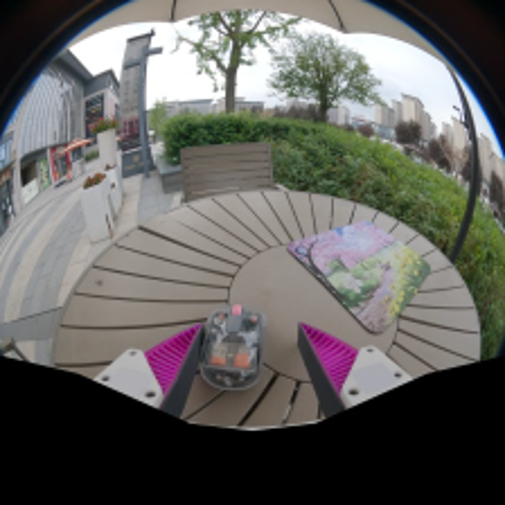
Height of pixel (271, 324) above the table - 0 centimetres
